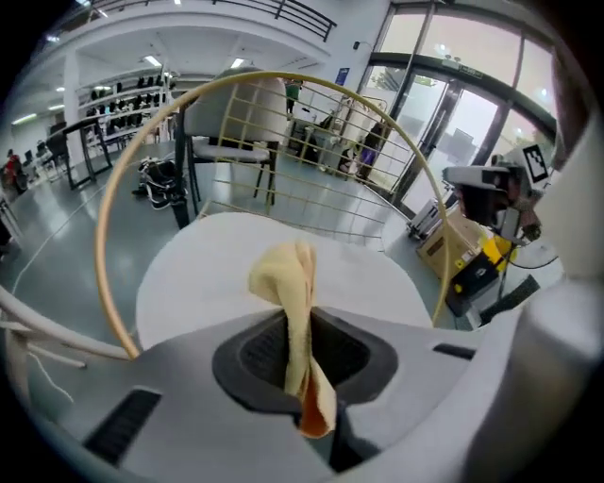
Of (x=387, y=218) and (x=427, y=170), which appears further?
(x=387, y=218)

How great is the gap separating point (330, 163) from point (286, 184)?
3.989 ft

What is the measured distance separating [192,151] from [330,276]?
0.826 m

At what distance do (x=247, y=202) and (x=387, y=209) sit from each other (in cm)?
199.1

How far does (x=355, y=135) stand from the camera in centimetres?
242.9

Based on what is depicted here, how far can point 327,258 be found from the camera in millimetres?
259

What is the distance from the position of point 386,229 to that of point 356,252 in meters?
1.557

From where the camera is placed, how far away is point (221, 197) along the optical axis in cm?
101.5

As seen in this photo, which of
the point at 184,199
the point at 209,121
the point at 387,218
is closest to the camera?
the point at 209,121

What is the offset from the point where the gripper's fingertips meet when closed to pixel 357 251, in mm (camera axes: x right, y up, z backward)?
(105, 30, -172)

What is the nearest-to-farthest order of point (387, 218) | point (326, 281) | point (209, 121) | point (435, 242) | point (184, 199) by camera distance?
point (326, 281), point (209, 121), point (184, 199), point (435, 242), point (387, 218)

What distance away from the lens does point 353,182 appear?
239.9 cm

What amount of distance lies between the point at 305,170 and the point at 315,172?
0.639 feet

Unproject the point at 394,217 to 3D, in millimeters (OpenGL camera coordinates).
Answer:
(1376, 339, -1887)

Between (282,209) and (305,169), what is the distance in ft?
4.540

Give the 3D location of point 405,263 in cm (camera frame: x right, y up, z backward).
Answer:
(101.0, -23.0, -121.1)

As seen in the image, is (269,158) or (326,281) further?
(269,158)

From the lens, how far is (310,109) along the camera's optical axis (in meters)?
2.683

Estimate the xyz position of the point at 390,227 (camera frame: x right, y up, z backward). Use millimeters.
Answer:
(1103, 156, -1619)

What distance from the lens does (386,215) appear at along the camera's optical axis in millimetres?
1829

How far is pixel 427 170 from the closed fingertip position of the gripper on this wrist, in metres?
0.367

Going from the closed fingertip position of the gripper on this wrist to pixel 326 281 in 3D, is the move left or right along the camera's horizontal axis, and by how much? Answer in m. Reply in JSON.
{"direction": "right", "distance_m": 0.030}

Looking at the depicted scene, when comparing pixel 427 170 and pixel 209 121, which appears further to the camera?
pixel 209 121

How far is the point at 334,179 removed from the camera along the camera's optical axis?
2189 mm

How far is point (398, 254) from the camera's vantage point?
4.194 feet

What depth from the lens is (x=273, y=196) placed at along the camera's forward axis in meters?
1.086
